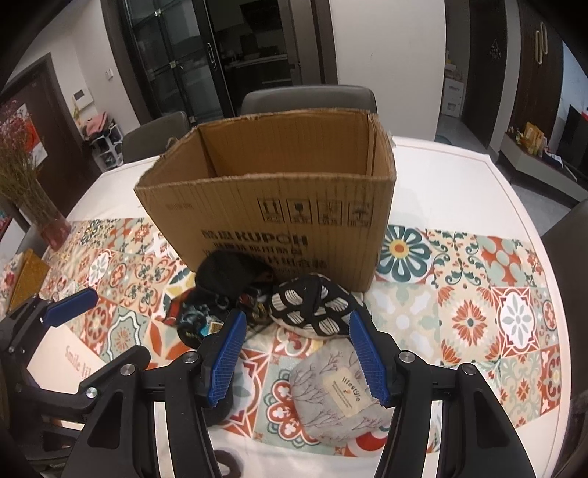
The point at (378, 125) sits 18.4 cm from the camera.
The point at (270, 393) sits 19.5 cm from the camera.
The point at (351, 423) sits 15.3 cm from the camera.
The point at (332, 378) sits 19.0 cm from the camera.
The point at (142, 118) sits 129.1 cm from the camera.
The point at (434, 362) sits 18.7 cm from the camera.
